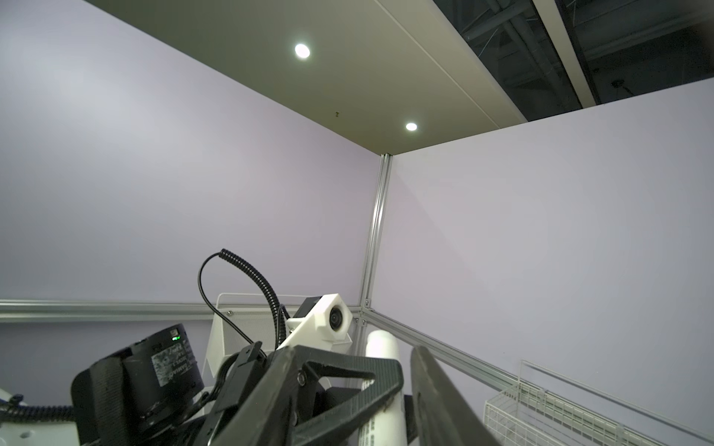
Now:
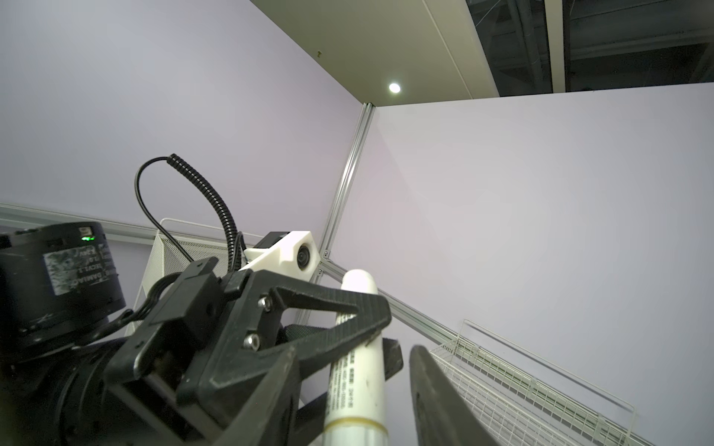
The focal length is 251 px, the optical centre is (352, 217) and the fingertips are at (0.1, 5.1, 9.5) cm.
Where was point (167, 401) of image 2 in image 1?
out of view
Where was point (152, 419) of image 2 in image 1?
out of view
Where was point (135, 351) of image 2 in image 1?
[207, 437]
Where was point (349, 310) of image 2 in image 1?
[369, 376]
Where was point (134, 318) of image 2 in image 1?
[209, 399]
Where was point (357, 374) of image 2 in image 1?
[377, 440]
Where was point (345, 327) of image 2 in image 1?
[365, 395]
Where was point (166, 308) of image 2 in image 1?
[226, 396]
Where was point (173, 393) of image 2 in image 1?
out of view
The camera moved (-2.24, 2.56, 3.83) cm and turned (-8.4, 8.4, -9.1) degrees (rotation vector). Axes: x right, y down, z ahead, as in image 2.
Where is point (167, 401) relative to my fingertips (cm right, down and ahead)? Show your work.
Match in image 1: out of view, so can't triangulate
Estimated depth ≈ 9.8 cm
Right of the camera ≈ -7.3 cm
Down from the camera ≈ 6.7 cm
Offset = (right, down, depth) - fingertips = (-7.3, 6.7, 9.8) - (0.1, 5.1, 9.5) = (-7.4, 1.6, 0.3) cm
Would the fingertips close on that exact spot? no
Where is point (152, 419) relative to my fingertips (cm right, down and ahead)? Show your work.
Match in image 1: out of view, so can't triangulate
Estimated depth ≈ 9.7 cm
Right of the camera ≈ -7.8 cm
Down from the camera ≈ 7.3 cm
Offset = (right, down, depth) - fingertips = (-7.8, 7.3, 9.7) - (0.1, 5.1, 9.5) = (-7.9, 2.2, 0.2) cm
Would the fingertips close on that exact spot? no
